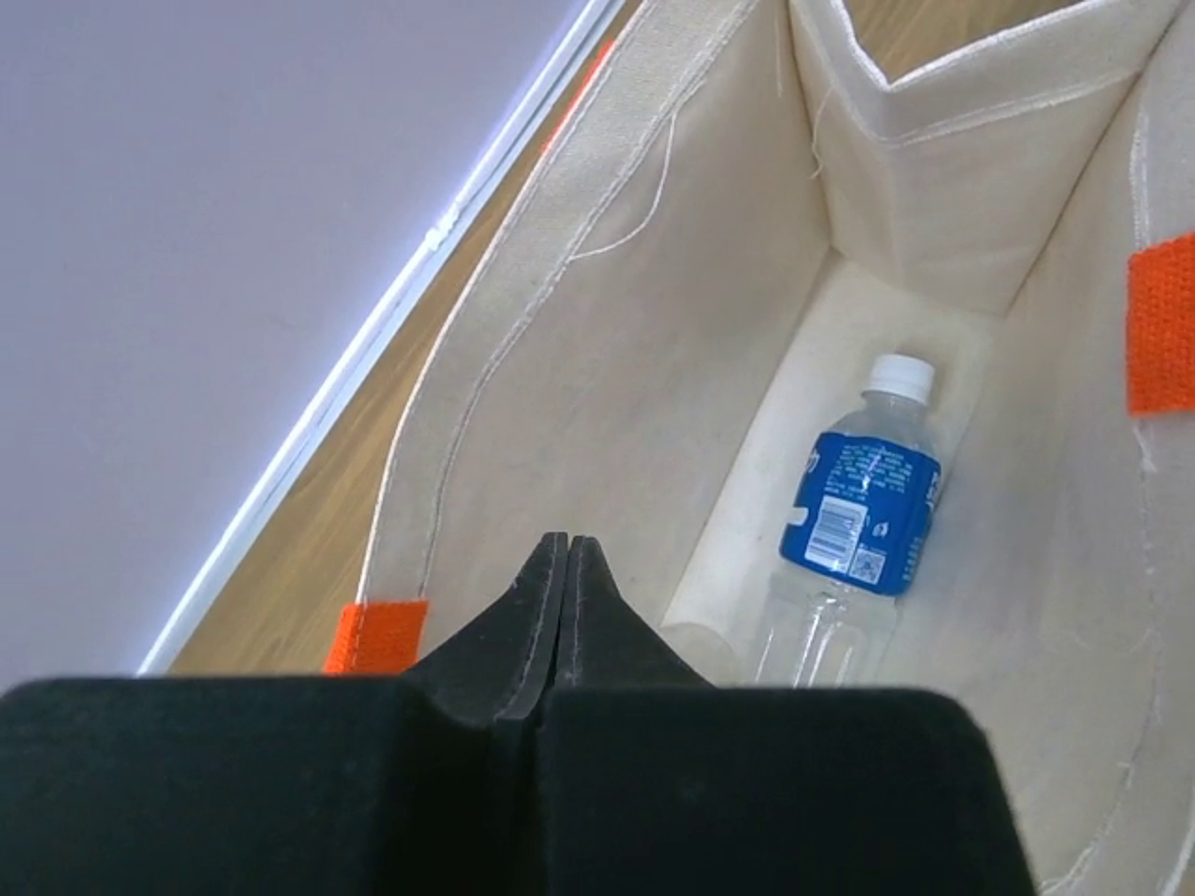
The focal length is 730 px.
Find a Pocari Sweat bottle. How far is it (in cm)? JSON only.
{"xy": [856, 532], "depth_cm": 34.4}
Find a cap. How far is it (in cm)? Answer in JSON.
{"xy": [899, 374], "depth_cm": 35.9}
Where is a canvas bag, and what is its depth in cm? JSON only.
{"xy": [753, 215], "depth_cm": 30.9}
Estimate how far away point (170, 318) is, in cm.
44.4
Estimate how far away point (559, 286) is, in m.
0.24
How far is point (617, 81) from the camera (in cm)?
21.2
